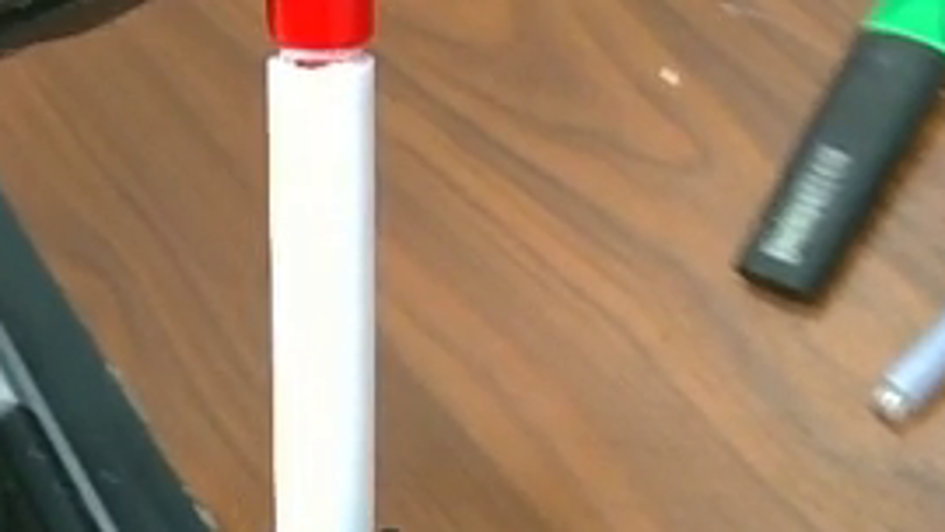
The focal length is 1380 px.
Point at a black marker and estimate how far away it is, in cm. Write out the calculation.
Pixel: (929, 15)
Edges: (829, 87), (914, 136)
Size in pixels = √((914 − 829)² + (136 − 87)²) = 98 px
Actual size ≈ 2.5 cm
Depth = focal length × actual size ÷ size in pixels = 1380 × 2.5 ÷ 98 = 35.2 cm
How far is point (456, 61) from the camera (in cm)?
44.6
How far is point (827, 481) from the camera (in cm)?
34.4
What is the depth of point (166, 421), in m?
0.454
